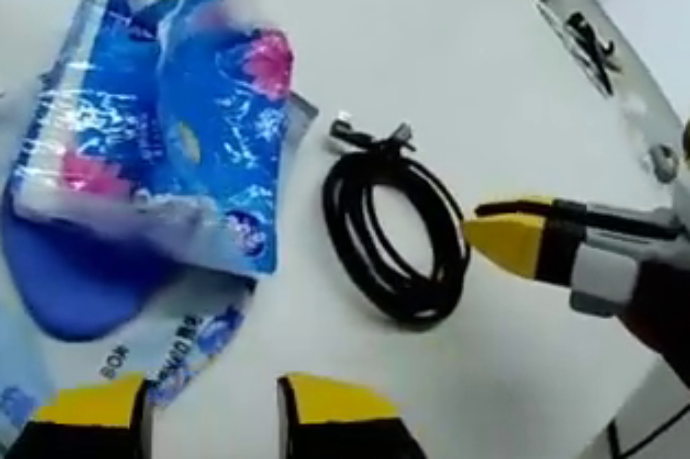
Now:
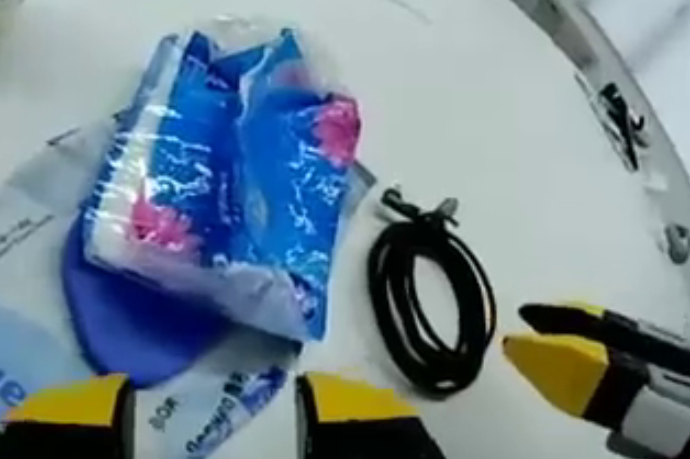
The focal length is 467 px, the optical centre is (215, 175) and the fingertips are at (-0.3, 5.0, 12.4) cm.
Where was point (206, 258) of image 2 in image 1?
[129, 195]
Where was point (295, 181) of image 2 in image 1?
[229, 118]
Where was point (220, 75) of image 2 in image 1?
[143, 26]
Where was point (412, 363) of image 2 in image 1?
[383, 294]
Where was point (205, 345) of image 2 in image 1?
[153, 291]
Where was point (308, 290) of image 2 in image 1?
[255, 226]
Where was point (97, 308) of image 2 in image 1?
[36, 263]
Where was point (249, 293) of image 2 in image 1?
[179, 225]
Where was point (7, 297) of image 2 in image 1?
out of view
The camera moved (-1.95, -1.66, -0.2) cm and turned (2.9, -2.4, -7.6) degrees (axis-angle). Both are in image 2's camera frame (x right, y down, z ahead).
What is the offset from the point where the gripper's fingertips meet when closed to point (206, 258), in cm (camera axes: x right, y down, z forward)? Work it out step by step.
Same point in image 1: (129, 195)
Lens distortion: small
Corrected for the turn = (129, 195) rotated by (-2.9, 2.4, 7.6) degrees = (145, 208)
Parallax in x = 145 - 206 = -61 px
Pixels from centre = 145 - 215 = -70 px
Depth = (focal length * move right - pixels from centre * move ahead) / parallax = (467 * (-1.95) - (-70) * (-0.2)) / (-61) = (-910.65 - 14) / (-61) = -924.65 / (-61) = 15.2 cm
Right of the camera = (x - centre x) * depth / focal length = (206 - 215) * 15.2 / 467 = -0.3 cm
Down from the camera = (y - centre y) * depth / focal length = (258 - 175) * 15.2 / 467 = 2.7 cm
Offset = (right, down, depth) - fingertips = (-0.3, 2.7, 15.2) - (-0.3, 5.0, 12.4) = (0.0, -2.3, 2.8) cm
Between the fingers? no
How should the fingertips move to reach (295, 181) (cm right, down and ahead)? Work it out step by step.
Same point in image 1: (229, 118)
Lens distortion: small
Corrected for the turn = (229, 118) rotated by (-2.9, 2.4, 7.6) degrees = (254, 145)
Parallax in x = 254 - 295 = -41 px
Pixels from centre = 254 - 215 = 39 px
Depth = (focal length * move right - pixels from centre * move ahead) / parallax = (467 * (-1.95) - 39 * (-0.2)) / (-41) = (-910.65 - (-7.8)) / (-41) = -902.85 / (-41) = 22.0 cm
Right of the camera = (x - centre x) * depth / focal length = (295 - 215) * 22.0 / 467 = 3.8 cm
Down from the camera = (y - centre y) * depth / focal length = (181 - 175) * 22.0 / 467 = 0.3 cm
Offset = (right, down, depth) - fingertips = (3.8, 0.3, 22.0) - (-0.3, 5.0, 12.4) = (4.1, -4.7, 9.6) cm
Between the fingers? no
